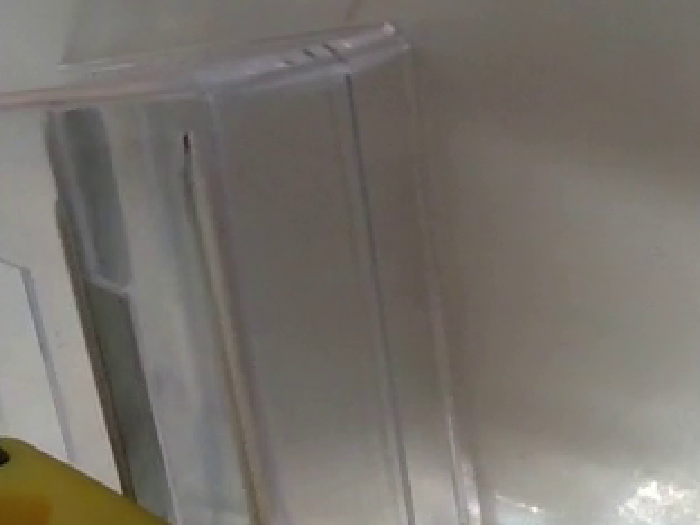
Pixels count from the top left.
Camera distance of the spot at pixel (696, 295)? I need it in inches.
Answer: It's roughly 4.8 inches from the lens.
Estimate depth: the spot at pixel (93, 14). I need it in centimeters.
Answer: About 18.5 centimeters.
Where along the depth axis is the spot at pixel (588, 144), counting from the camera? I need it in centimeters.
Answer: Looks like 12.5 centimeters.
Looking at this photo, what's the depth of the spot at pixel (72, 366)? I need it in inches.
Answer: Roughly 8.9 inches.
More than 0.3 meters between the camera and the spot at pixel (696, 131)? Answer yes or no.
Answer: no
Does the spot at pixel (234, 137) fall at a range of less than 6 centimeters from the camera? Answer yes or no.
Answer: no
